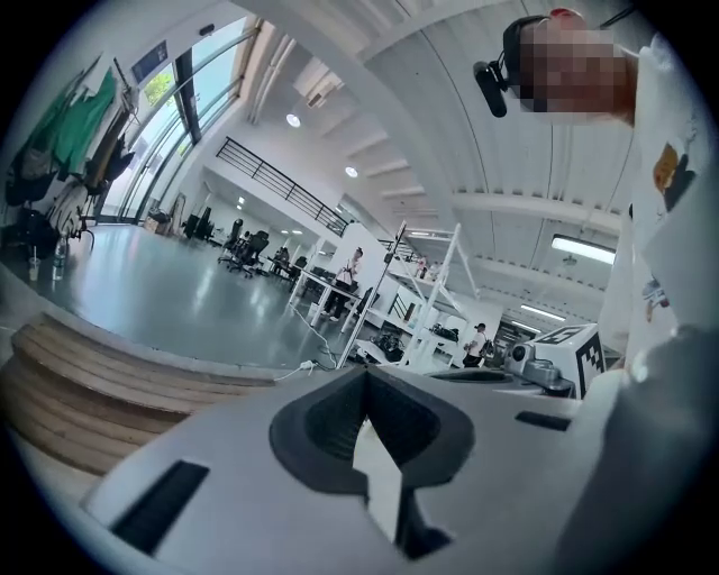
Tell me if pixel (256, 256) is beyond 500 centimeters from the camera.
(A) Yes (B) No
B

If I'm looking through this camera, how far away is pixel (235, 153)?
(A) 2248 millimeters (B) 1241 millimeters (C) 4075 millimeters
C

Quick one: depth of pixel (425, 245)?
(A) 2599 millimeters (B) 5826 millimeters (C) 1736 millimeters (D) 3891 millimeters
C

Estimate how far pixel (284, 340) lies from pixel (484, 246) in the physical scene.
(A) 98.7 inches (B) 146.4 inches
B

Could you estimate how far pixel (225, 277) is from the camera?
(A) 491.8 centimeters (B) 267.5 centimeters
B

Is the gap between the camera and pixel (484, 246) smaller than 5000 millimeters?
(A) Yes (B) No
A

